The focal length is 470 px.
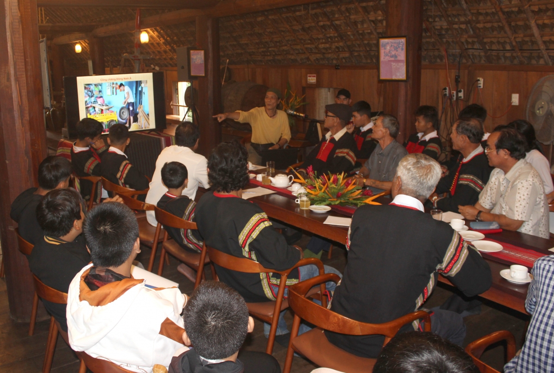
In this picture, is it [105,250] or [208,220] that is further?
[208,220]

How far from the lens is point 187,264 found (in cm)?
328

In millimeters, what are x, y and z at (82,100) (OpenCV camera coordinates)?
(-2586, -1138, 6188)

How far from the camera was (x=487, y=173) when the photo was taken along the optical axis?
3475 millimetres

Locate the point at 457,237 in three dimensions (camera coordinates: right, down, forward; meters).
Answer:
(0.77, 0.22, 1.98)

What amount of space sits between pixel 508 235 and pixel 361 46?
560 cm

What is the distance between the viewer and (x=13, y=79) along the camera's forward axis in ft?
10.1

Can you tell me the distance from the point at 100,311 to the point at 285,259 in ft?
3.50

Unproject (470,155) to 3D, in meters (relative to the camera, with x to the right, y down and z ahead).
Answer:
(1.46, -0.24, 3.52)

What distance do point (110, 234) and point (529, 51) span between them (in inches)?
219

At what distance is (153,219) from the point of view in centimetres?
392

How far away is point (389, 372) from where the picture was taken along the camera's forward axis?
100 cm

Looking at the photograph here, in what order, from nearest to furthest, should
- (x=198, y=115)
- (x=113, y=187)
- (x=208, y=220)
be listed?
1. (x=208, y=220)
2. (x=113, y=187)
3. (x=198, y=115)

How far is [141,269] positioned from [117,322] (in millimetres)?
695

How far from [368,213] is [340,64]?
262 inches

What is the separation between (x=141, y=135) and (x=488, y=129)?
4.80m

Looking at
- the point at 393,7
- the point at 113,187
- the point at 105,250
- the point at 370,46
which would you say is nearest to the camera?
the point at 105,250

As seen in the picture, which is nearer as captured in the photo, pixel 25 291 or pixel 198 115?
pixel 25 291

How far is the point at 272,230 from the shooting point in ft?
8.29

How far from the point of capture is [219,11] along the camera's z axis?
7.86 metres

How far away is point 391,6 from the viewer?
5.20 metres

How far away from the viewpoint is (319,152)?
4.87 meters

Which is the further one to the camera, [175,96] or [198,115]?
[175,96]
